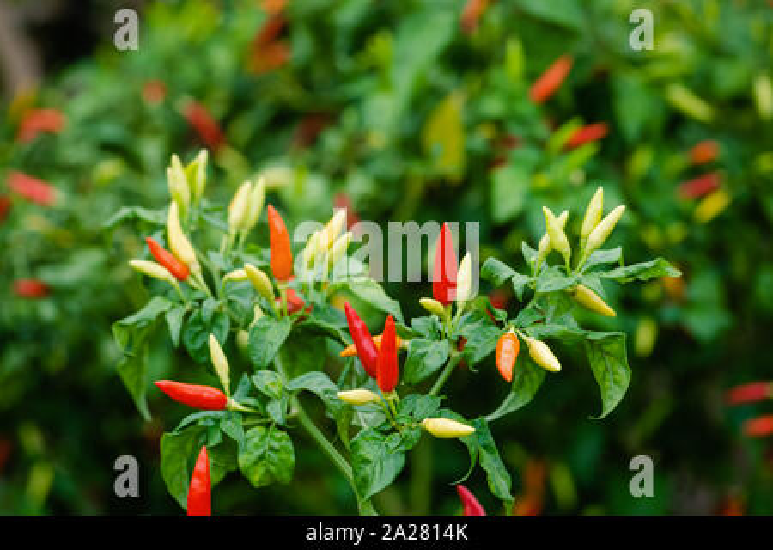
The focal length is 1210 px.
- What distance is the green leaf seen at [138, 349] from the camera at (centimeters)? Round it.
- Approx. 60 centimeters
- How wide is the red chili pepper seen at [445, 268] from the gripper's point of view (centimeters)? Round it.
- Approx. 1 centimeter
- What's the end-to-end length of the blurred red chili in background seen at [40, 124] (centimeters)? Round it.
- Approx. 4 centimeters
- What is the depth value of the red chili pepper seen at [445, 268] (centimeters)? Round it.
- Approx. 55 centimeters
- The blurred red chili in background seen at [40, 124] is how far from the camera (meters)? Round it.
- Approx. 1.01 meters
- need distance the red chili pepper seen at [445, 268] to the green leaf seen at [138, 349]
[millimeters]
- Approx. 162 millimeters
